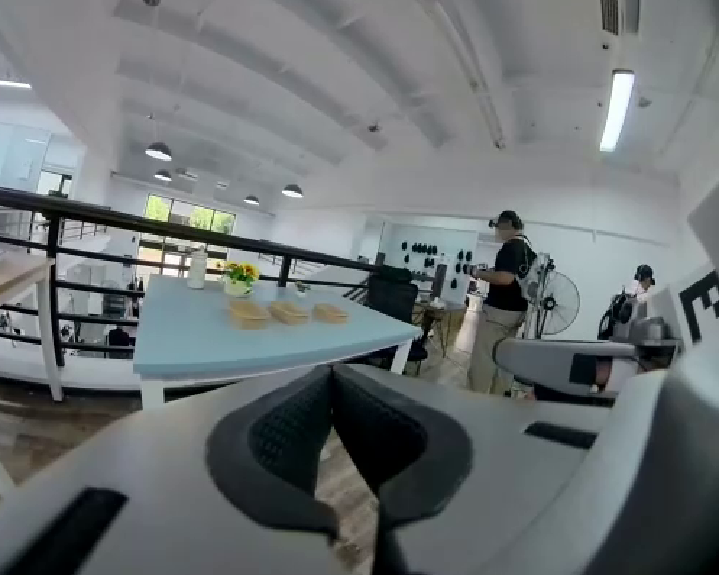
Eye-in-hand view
how far apart the containers @ (x=287, y=313) and pixel (x=204, y=174)
I need it in m. Just the number.
=> 6.54
How far does the camera sit from the containers @ (x=287, y=313), in m? Just the number.
=> 0.78
Let me know whether pixel (x=201, y=183) is farther from the camera than 2 meters. Return a boolean.
=> true
Roughly how far is pixel (x=201, y=183) from pixel (x=323, y=149) in the actual scene, in m? Just the number.
=> 3.71
Is it pixel (x=311, y=323) or pixel (x=401, y=158) that's farther from the camera?
=> pixel (x=401, y=158)
depth from camera for pixel (x=389, y=244)
I need it in m. Just the number.
=> 6.44
Is the camera closer to pixel (x=359, y=139) than to pixel (x=204, y=174)? Return a boolean.
=> true
What distance separates pixel (x=323, y=149) from the camera, in m? Just the number.
=> 4.47
